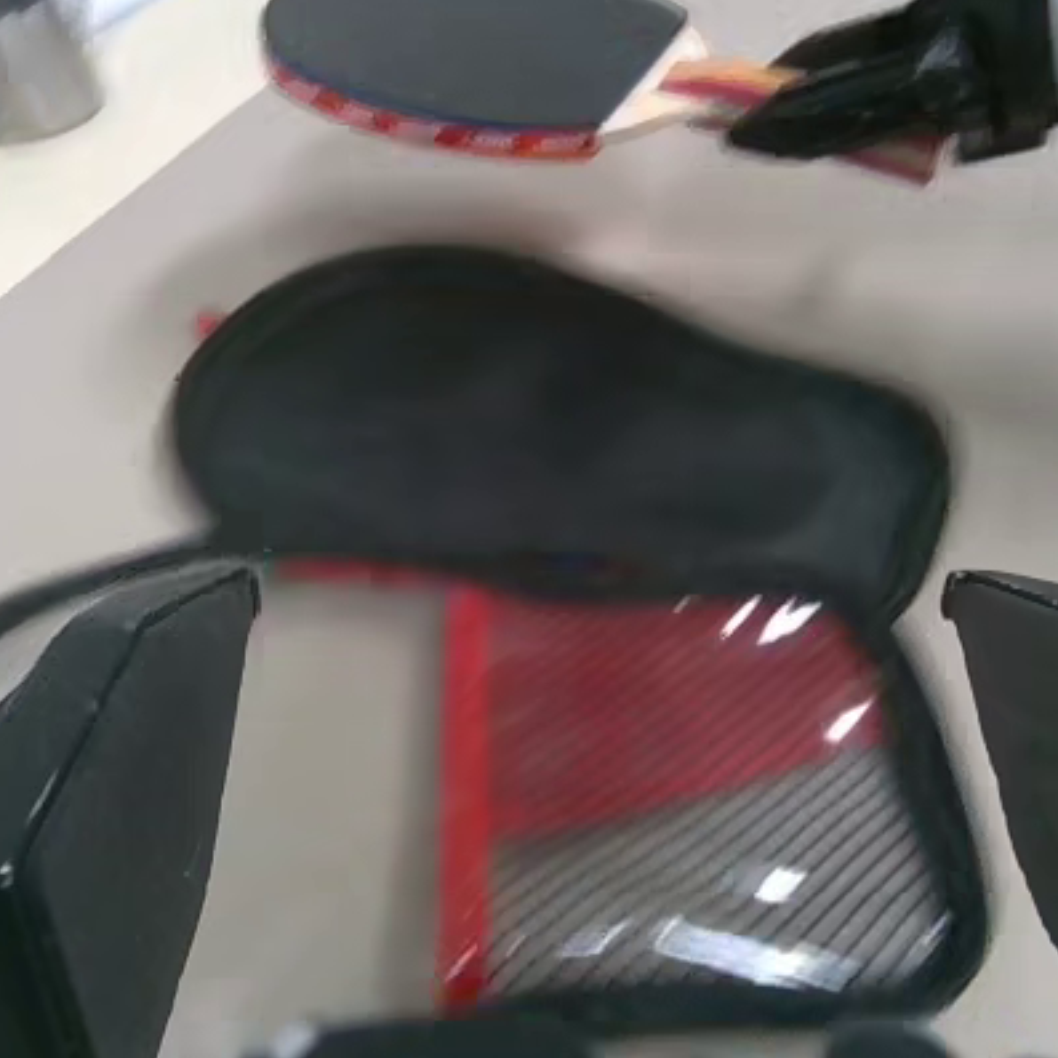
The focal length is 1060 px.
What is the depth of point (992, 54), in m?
0.30
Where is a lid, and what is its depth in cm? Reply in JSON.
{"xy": [494, 417], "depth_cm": 36.4}
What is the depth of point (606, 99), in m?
0.35
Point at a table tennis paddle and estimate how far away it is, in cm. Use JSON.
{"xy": [409, 70], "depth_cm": 36.1}
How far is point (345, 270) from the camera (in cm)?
43.6
